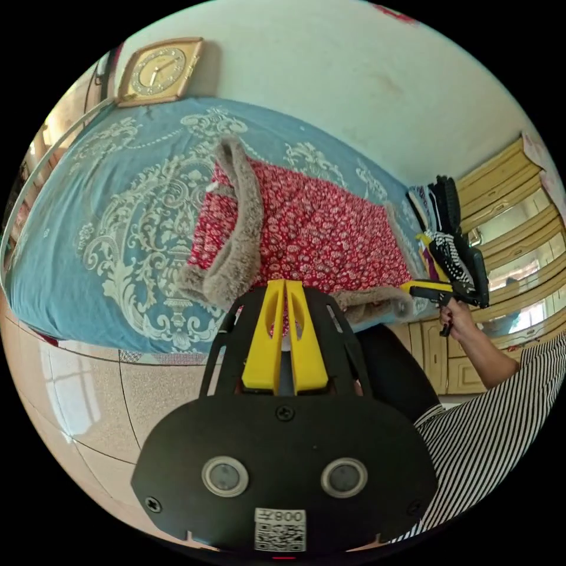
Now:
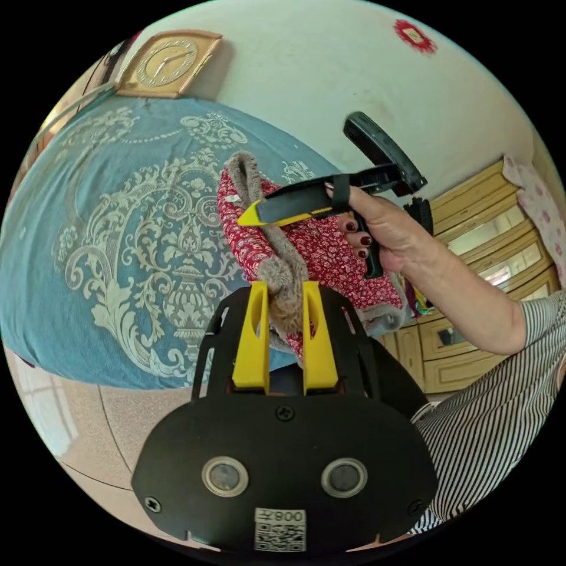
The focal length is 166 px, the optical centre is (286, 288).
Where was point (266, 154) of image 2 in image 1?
[267, 139]
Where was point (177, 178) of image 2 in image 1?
[176, 172]
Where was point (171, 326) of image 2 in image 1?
[162, 296]
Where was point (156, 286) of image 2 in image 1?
[153, 263]
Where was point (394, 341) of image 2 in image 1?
[420, 334]
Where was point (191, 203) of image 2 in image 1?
[188, 192]
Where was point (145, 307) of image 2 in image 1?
[143, 280]
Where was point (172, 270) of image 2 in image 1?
[167, 250]
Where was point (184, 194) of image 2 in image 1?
[181, 185]
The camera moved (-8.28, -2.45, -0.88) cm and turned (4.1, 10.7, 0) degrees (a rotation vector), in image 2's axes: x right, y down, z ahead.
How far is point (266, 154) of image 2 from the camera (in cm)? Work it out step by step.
Match in image 1: (267, 139)
Lens distortion: too large to triangulate
Depth ~ 47.9 cm
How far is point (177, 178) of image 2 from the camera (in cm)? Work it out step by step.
Match in image 1: (176, 172)
Lens distortion: too large to triangulate
Depth ~ 25.8 cm
